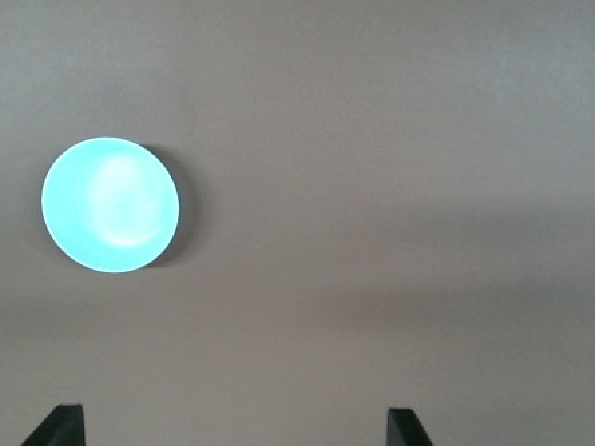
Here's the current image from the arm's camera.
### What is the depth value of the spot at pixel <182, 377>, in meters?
0.525

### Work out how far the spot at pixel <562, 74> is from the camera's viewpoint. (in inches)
19.3

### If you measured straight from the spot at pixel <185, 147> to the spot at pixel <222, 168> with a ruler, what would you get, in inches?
1.6

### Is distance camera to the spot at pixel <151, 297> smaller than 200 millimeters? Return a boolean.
False

